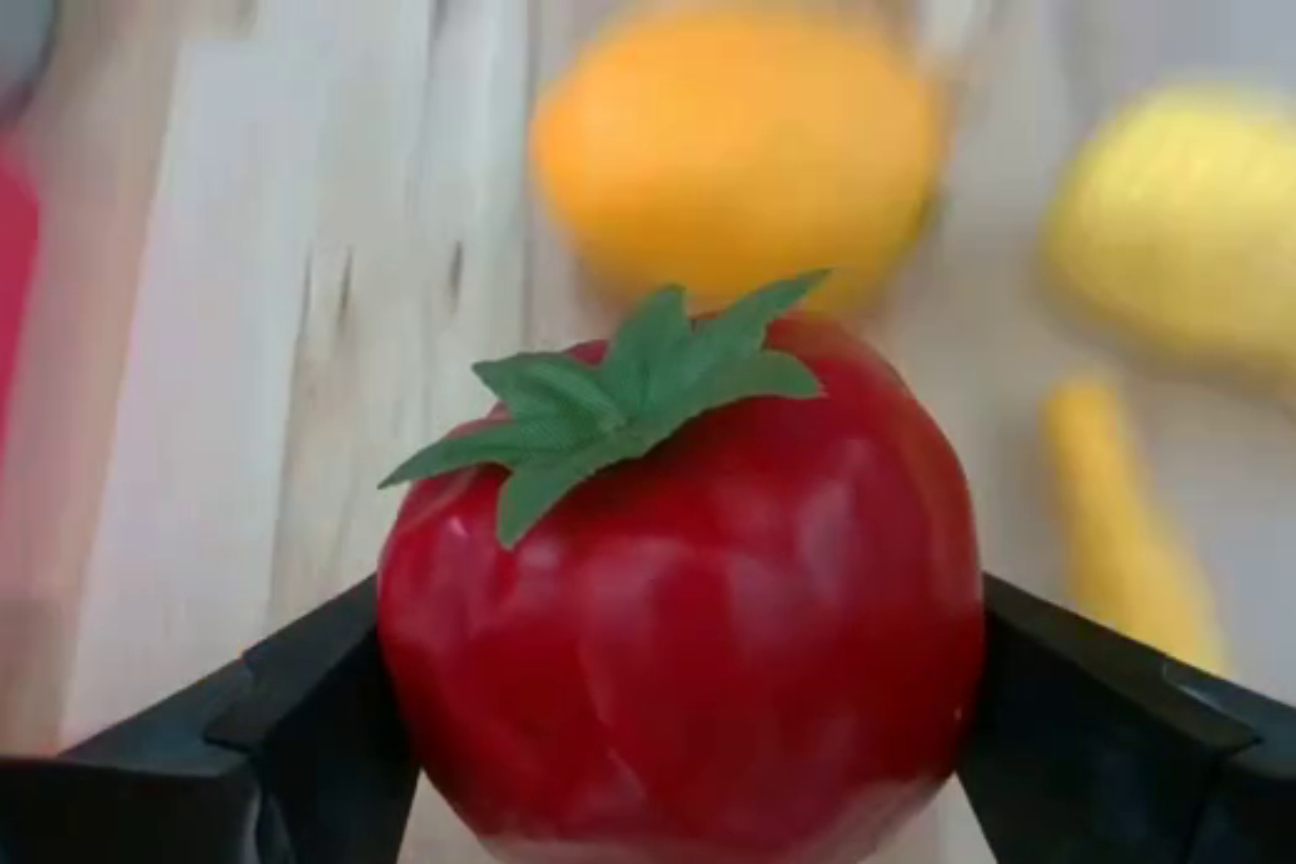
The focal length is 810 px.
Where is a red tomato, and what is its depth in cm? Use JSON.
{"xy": [677, 613], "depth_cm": 6.6}
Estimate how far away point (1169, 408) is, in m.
0.153
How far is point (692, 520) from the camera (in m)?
0.068
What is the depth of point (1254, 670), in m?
0.139
